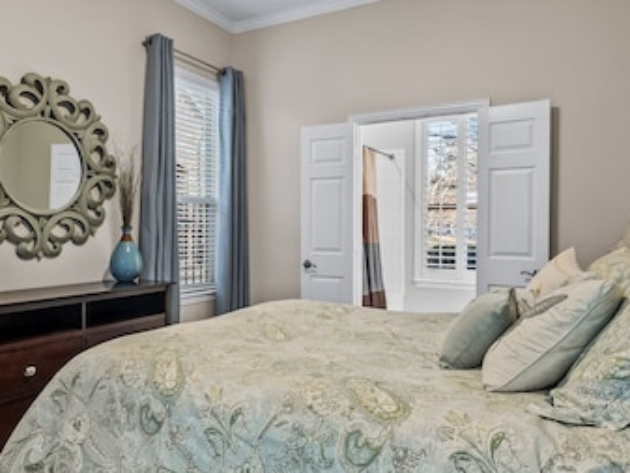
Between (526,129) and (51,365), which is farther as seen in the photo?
(526,129)

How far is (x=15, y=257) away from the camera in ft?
9.47

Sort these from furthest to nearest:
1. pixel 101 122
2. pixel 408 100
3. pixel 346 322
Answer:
pixel 408 100
pixel 101 122
pixel 346 322

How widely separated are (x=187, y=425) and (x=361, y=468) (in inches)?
19.0

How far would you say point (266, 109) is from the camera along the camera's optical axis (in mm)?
4544

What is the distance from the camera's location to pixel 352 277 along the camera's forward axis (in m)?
4.15

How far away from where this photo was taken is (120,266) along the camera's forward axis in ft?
10.6

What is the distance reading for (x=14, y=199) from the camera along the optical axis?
2.85 m

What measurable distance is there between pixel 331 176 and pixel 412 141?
1798mm

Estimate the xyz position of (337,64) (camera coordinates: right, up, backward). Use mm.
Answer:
(173, 1403, -4239)

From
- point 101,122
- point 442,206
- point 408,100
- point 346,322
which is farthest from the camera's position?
point 442,206

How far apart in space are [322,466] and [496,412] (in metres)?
0.40

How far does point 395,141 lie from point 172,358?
4593 mm

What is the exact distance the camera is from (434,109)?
12.7 feet

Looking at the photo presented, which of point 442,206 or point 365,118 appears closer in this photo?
point 365,118

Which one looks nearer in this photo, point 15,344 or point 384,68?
point 15,344

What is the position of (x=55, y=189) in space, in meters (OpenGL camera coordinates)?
(-1.58, 0.28, -3.09)

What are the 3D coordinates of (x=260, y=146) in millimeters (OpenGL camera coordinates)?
(-487, 793, -4576)

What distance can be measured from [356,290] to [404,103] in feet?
4.89

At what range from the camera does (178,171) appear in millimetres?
4125

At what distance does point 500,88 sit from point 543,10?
1.85 ft

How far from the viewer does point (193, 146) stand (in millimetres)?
4274

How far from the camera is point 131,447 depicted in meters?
1.44
